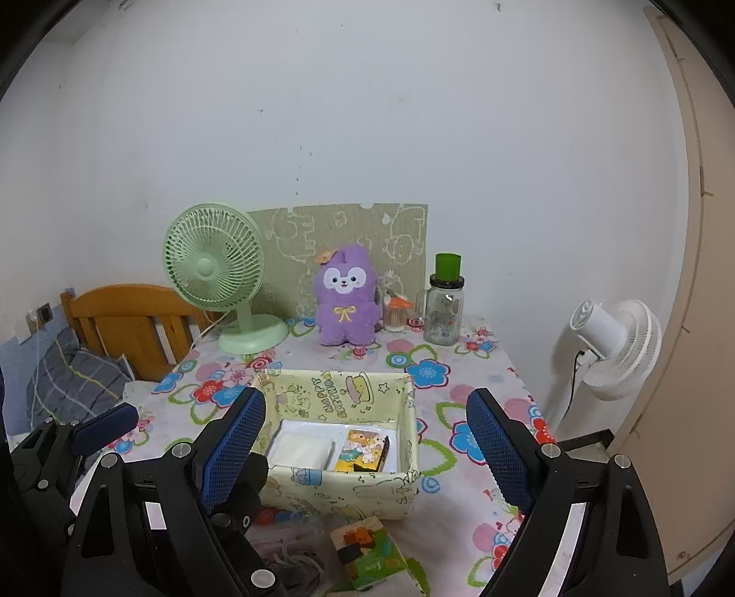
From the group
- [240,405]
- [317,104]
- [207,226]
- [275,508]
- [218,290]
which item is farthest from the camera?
[317,104]

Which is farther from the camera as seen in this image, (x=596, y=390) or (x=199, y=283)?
(x=596, y=390)

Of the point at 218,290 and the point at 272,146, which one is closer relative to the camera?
the point at 218,290

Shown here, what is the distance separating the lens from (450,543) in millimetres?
214

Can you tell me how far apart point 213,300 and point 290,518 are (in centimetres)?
40.6

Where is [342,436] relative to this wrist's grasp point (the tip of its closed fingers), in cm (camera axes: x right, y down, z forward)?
(-3.1, 12.5, 22.4)

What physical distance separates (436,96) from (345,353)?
2.031 feet

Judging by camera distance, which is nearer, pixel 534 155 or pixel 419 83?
pixel 419 83

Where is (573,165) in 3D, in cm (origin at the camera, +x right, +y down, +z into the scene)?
(55.1, -39.6, 51.9)

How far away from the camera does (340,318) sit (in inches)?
22.71

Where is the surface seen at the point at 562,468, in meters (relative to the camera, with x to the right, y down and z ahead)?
(0.056, 0.043, 0.057)

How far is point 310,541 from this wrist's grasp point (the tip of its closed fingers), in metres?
0.224

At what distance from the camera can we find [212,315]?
0.697m

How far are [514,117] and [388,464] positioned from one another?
0.763m

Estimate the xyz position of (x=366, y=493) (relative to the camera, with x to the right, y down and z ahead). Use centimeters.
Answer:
(0.1, 16.1, 21.8)

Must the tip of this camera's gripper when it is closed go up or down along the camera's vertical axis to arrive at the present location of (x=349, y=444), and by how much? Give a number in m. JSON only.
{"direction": "down", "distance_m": 0.119}

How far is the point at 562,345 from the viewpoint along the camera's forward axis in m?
0.732

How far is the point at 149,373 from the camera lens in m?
0.825

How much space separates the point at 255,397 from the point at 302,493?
18.3 cm

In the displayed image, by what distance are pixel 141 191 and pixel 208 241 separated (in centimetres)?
48.7

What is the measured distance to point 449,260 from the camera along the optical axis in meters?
0.521

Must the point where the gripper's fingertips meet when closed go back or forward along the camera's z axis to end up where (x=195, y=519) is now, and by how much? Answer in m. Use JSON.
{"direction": "back", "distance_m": 0.085}

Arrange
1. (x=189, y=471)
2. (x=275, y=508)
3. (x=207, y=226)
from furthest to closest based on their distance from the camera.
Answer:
(x=207, y=226), (x=275, y=508), (x=189, y=471)

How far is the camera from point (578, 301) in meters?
0.670

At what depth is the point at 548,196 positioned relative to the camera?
0.565 meters

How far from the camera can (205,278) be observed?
452 millimetres

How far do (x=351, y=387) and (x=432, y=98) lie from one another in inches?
24.77
